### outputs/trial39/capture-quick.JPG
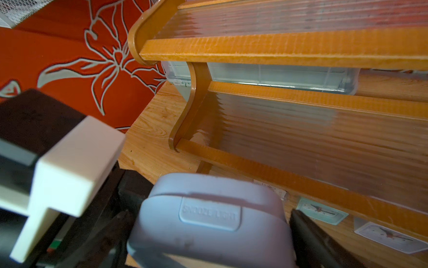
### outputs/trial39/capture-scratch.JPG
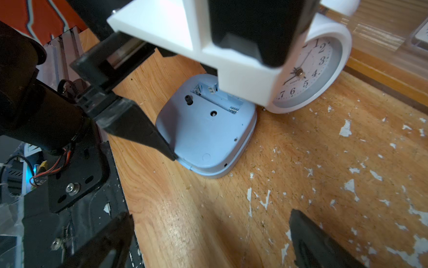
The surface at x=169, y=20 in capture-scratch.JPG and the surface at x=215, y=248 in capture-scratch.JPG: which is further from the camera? surface at x=215, y=248 in capture-scratch.JPG
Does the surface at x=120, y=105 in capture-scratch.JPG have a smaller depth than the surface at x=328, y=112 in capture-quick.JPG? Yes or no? yes
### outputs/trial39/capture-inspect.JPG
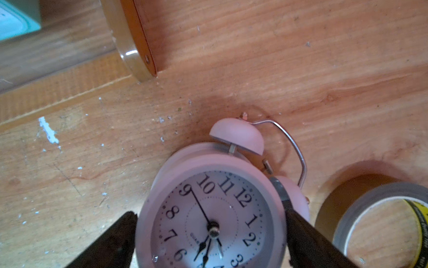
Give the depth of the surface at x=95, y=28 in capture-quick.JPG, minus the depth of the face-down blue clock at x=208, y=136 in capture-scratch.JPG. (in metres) 0.302
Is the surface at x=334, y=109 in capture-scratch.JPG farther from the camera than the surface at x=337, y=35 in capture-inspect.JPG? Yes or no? yes
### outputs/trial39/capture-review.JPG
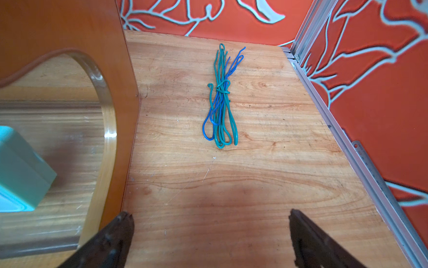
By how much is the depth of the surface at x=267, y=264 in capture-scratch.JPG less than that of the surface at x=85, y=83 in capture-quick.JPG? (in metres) 0.324
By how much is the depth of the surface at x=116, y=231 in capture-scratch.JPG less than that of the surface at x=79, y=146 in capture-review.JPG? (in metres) 0.103
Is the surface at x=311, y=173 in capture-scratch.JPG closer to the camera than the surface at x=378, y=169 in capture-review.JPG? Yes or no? yes
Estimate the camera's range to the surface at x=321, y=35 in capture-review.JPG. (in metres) 0.393
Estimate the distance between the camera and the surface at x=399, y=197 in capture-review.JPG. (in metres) 0.247
